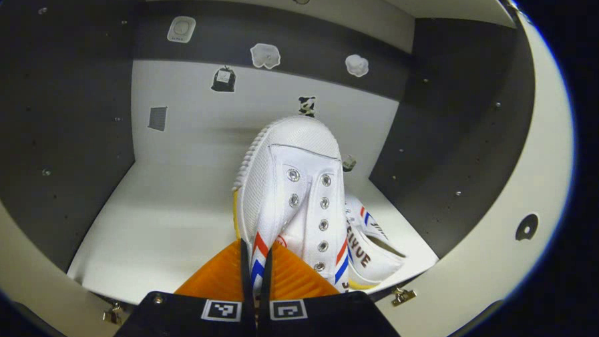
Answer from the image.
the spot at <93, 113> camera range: 14.8 cm
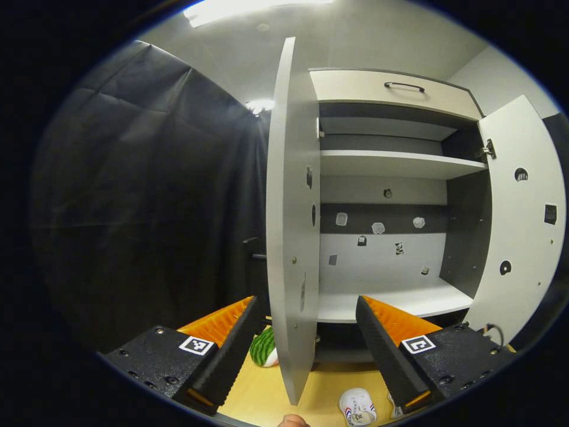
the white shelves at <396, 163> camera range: 39.3 cm
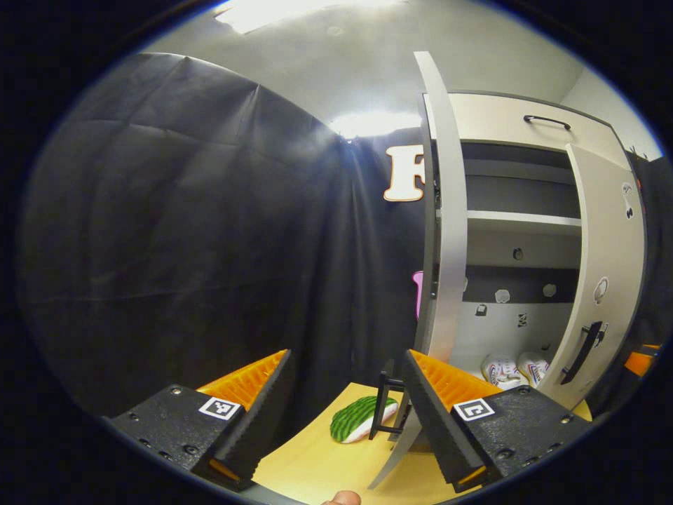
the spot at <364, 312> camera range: 104.5 cm
